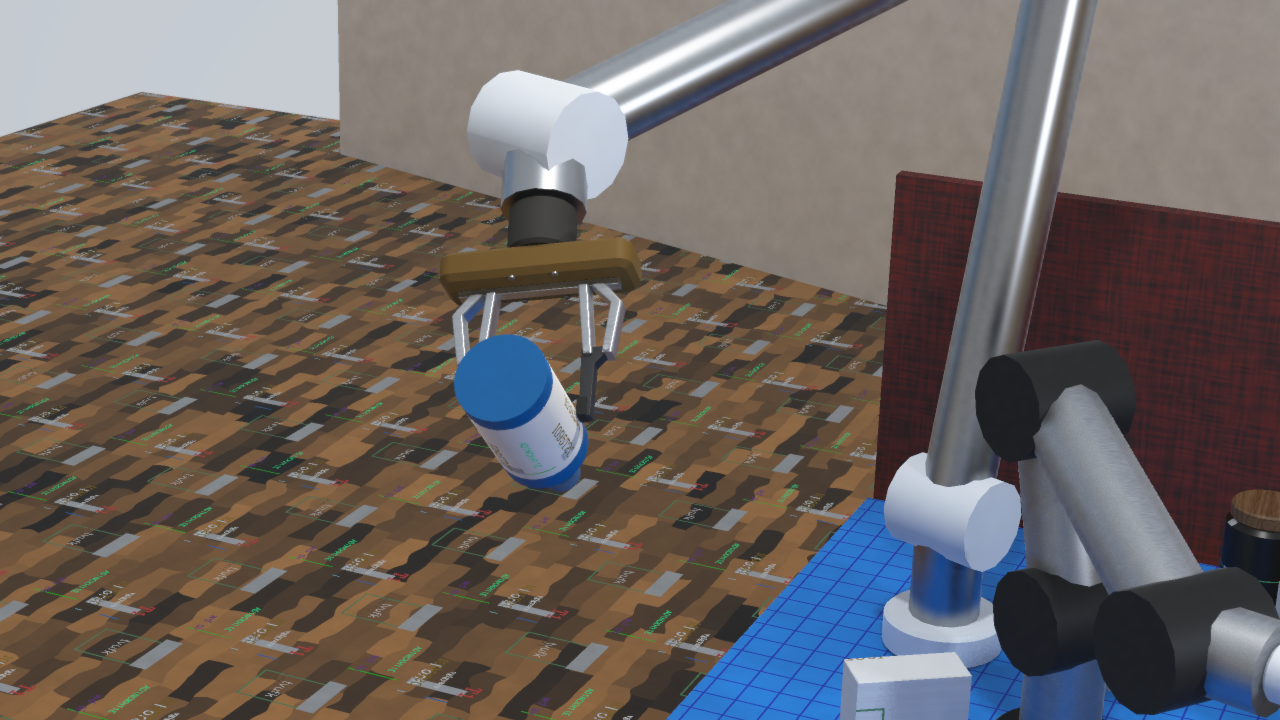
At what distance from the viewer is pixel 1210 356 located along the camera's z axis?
229.6 centimetres

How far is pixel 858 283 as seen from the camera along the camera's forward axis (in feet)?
18.818

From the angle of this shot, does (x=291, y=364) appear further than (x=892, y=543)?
Yes

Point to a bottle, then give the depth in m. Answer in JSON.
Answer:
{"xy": [522, 412], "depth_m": 1.540}

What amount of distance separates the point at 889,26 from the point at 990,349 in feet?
11.770

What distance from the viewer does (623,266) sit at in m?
1.655

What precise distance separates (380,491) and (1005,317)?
2627 mm

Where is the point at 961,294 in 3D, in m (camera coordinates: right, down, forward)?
(0.296, -0.060, 2.023)

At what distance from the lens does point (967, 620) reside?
6.799 feet

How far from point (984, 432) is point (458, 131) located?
16.056 feet

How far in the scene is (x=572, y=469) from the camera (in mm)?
1638

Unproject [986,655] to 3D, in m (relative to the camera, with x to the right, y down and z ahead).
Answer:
(0.326, 0.278, 2.067)

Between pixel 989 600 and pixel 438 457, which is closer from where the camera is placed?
pixel 989 600

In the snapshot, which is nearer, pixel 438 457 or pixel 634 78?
pixel 634 78

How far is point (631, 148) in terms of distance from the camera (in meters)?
6.152

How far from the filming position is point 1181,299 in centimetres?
229.0

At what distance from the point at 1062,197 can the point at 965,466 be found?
16.54 inches

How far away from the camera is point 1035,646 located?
1811 millimetres
